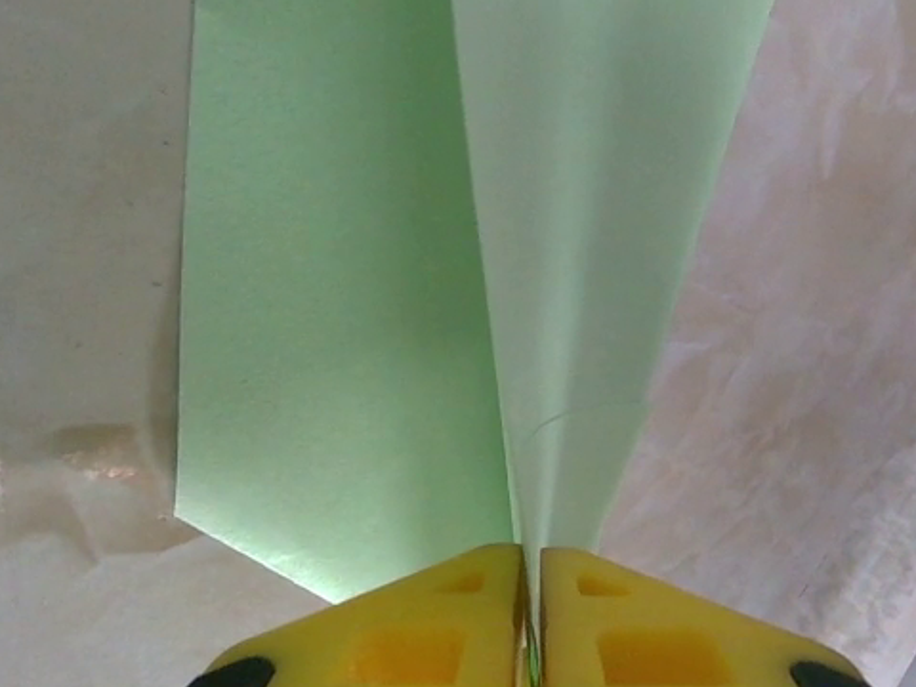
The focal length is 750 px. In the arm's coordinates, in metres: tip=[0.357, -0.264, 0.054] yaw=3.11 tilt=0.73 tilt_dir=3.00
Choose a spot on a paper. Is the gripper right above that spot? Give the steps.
Paper: at (348, 283)
Spot straight below the gripper: (373, 434)
Error right in the image ≈ -0.001 m
Error up in the image ≈ 0.027 m
Image right, in the arm's axes = (cos(yaw), sin(yaw)) = (cos(3.11), sin(3.11)) = (-1.000, 0.032)
Image up, in the arm's axes = (-sin(yaw), cos(yaw)) = (-0.032, -1.000)
Move = error right × image right + error up × image up = -0.001 × (-1.000, 0.032) + 0.027 × (-0.032, -1.000) = (0.000, -0.027) m
New position = tip + move = (0.357, -0.264) + (0.000, -0.027) = (0.357, -0.291) m
Distance to move = √(0.000² + (-0.027)²) = 0.027 m
Lined up (within 0.02 m)? 0.027 ≥ 0.02, so no
